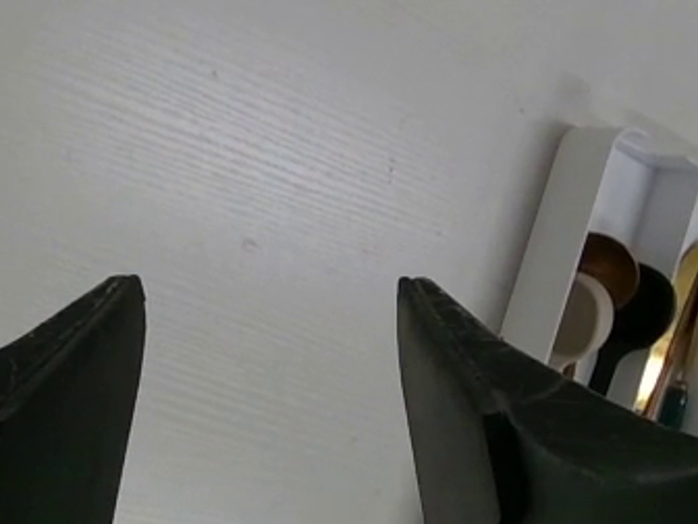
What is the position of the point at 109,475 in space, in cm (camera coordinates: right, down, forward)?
(-3.8, 3.3, 12.7)

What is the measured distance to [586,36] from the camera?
447 millimetres

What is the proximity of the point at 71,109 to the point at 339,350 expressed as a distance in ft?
0.56

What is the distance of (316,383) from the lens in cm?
39.5

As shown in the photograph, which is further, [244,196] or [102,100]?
[244,196]

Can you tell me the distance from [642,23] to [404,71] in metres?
0.17

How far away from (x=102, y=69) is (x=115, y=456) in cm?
22.7

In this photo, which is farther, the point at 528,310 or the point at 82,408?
the point at 528,310

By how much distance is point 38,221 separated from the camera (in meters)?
0.32

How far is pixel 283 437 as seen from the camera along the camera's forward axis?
15.38 inches

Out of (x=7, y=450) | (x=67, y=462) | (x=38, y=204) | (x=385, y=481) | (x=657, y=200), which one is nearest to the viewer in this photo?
(x=7, y=450)

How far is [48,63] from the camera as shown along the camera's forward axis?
30.8cm

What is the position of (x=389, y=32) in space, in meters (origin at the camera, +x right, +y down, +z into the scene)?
(0.019, -0.110, 0.384)

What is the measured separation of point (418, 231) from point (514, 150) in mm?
72

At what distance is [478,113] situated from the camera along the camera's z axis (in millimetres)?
418

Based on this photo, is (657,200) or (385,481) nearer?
(385,481)

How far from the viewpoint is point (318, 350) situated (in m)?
0.39

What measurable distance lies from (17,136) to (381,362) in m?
0.20

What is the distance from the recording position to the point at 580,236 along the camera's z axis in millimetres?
416

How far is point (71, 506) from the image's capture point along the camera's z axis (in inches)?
4.16

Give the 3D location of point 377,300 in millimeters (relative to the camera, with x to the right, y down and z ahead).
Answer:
(13, 18, 405)

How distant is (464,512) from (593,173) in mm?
354

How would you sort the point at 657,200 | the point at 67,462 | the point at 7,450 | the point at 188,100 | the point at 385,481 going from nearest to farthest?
the point at 7,450
the point at 67,462
the point at 188,100
the point at 385,481
the point at 657,200
